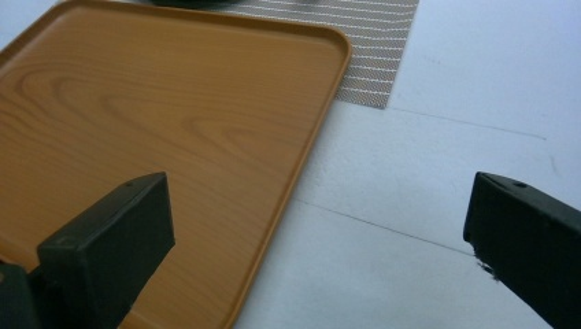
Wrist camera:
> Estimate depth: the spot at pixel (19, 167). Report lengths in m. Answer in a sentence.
That's 0.252 meters.
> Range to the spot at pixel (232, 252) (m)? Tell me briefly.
Approximately 0.184 meters.
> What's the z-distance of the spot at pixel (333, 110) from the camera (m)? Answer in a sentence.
I'd say 0.232 meters.
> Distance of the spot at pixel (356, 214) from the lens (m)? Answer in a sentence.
The depth is 0.188 meters.
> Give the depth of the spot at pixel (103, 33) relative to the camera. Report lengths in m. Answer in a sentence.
Its depth is about 0.334 meters.
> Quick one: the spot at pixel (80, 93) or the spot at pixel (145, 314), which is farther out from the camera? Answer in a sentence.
The more distant is the spot at pixel (80, 93).
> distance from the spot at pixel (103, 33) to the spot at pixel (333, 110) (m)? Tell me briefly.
~0.285 meters
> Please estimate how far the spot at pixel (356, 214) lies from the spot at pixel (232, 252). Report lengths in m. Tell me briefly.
Around 0.081 meters, point to point.
